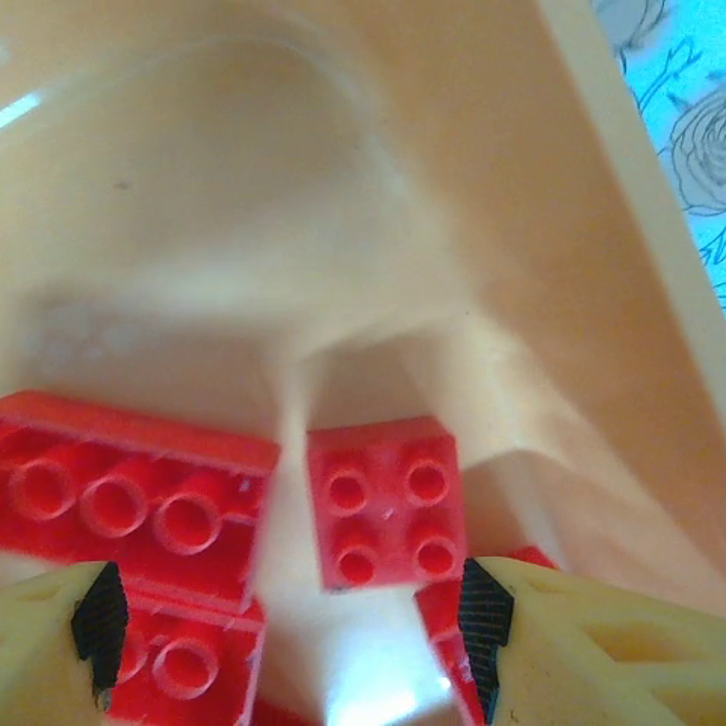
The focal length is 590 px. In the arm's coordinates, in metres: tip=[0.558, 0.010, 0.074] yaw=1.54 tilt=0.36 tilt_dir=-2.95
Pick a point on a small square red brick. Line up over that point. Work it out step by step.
Small square red brick: pixel (384, 499)
Going straight down, the gripper lands at: (303, 517)
Error right in the picture ≈ 0.017 m
Error up in the picture ≈ 0.005 m
Picture right, in the arm's axes = (cos(yaw), sin(yaw)) = (cos(1.54), sin(1.54)) = (0.031, 1.000)
Picture up, in the arm's axes = (-sin(yaw), cos(yaw)) = (-1.000, 0.031)
Move = error right * picture right + error up * picture up = 0.017 * (0.031, 1.000) + 0.005 * (-1.000, 0.031) = (-0.004, 0.017) m
Target = tip + move = (0.558, 0.010) + (-0.004, 0.017) = (0.554, 0.027) m
Length of the move = sqrt((-0.004)^2 + 0.017^2) = 0.017 m
Lined up already (within 0.02 m)? 0.017 < 0.02, so yes
